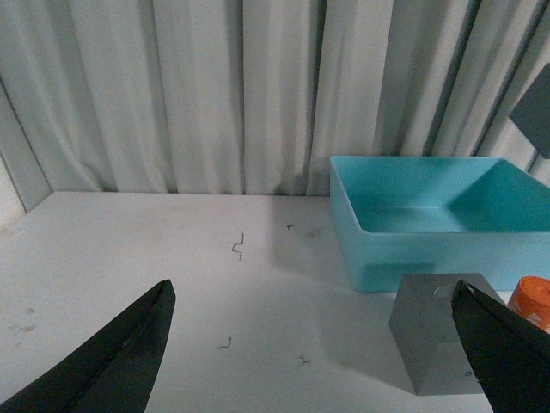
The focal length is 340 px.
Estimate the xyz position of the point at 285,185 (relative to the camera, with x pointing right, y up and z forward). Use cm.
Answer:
(2.1, 5.1, 67.1)

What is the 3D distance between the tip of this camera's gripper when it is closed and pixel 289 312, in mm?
342

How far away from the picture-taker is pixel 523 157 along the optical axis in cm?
63.8

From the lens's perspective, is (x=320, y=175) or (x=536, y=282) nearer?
(x=536, y=282)

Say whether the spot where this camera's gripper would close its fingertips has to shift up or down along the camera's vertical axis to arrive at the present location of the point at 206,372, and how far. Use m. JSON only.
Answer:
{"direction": "down", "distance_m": 0.147}

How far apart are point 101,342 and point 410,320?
1.096 feet

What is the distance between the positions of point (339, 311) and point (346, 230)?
0.368 feet

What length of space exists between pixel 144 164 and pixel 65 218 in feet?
0.541

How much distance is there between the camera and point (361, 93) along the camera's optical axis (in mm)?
555

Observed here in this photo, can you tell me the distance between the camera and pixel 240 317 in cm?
42.0

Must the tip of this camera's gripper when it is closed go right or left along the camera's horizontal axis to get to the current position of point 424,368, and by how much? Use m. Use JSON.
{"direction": "right", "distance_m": 0.131}

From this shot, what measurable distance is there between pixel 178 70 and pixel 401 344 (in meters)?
0.489

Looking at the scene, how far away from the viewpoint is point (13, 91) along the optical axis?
21.87 inches

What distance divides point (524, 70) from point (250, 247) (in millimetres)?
518

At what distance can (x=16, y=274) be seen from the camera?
0.480 meters

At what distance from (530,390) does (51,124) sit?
693 mm

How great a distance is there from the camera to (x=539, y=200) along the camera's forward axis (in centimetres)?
52.3

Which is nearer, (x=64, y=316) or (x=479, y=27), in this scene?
(x=64, y=316)

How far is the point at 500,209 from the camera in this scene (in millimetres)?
602

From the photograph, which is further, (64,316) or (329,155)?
(329,155)

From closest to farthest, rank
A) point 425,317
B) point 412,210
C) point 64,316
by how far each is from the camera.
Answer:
point 425,317 → point 64,316 → point 412,210

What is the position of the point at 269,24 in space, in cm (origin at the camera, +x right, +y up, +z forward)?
(-0.8, 26.8, 49.0)

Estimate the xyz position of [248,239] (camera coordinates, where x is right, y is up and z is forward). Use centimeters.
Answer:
(-4.2, -4.5, 55.6)

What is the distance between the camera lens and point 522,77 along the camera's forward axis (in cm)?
54.7

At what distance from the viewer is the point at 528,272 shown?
1.433ft

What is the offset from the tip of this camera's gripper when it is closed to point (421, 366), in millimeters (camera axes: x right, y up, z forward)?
(130, -125, 221)

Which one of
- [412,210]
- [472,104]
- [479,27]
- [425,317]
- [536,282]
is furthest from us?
[412,210]
